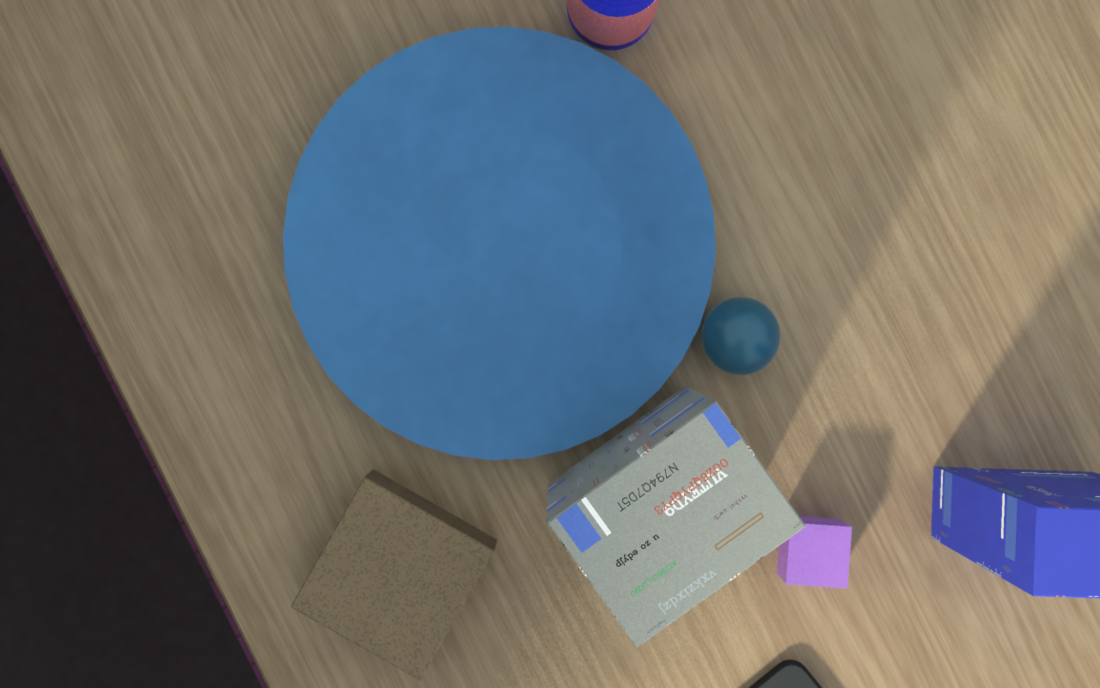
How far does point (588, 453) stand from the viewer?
846mm

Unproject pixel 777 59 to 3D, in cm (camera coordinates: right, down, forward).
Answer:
(12.7, -15.8, 84.2)

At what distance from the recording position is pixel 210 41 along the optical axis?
2.766ft

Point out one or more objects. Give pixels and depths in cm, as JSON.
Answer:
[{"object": "plate", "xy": [499, 242], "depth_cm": 84.0}]

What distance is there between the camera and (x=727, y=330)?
804 millimetres

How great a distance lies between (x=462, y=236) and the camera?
84.0 cm

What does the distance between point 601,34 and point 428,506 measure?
0.27 meters

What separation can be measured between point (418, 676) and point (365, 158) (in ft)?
0.93

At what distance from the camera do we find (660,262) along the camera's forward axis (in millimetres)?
832

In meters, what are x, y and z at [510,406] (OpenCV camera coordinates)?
(-0.022, 0.034, 0.834)

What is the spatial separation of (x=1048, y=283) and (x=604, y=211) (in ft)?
0.82

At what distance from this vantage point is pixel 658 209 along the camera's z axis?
832 mm

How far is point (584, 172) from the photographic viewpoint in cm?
84.0

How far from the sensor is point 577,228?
84.0 centimetres

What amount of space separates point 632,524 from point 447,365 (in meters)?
0.20
